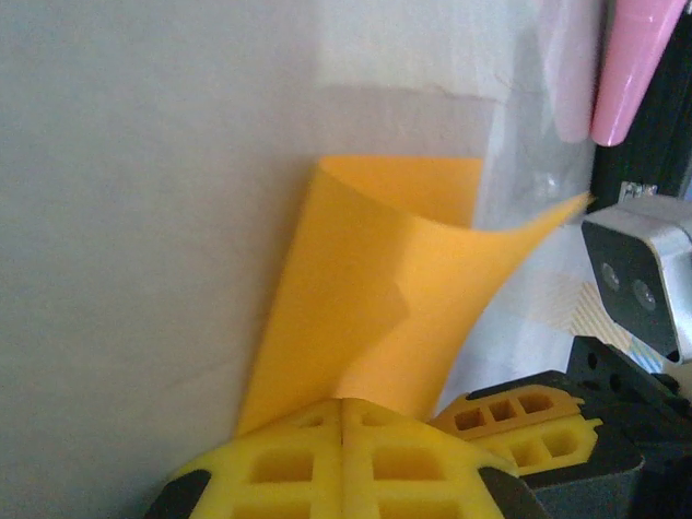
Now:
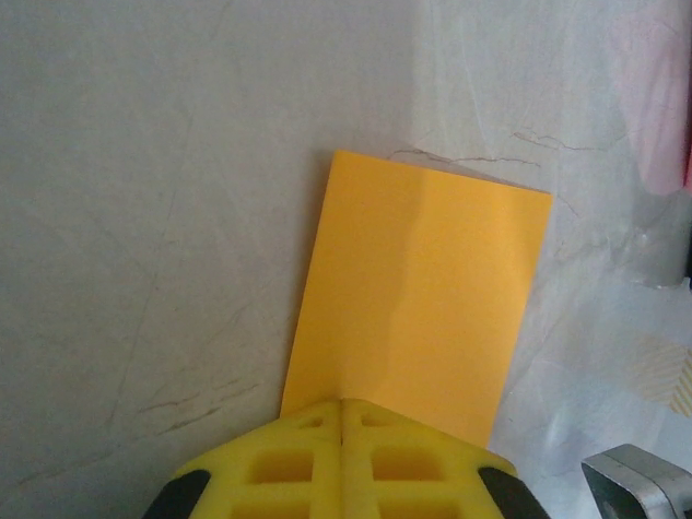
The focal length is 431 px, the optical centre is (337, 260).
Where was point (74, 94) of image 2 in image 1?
out of view
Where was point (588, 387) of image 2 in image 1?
[515, 319]
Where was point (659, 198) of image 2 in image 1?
[567, 148]
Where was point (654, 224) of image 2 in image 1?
[564, 171]
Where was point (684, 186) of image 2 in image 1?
[584, 137]
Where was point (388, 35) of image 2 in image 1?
out of view
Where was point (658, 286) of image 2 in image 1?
[564, 227]
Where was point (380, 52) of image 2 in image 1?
out of view
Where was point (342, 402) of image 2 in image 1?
on the gripper
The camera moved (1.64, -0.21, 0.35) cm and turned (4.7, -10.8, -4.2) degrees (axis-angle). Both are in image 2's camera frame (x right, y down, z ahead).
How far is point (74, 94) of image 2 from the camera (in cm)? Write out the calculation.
Match in image 1: out of view, so can't triangulate
Depth by eye ~ 4.9 cm
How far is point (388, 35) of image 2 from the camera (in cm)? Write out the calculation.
Match in image 1: out of view, so can't triangulate
Depth by eye ~ 7.7 cm
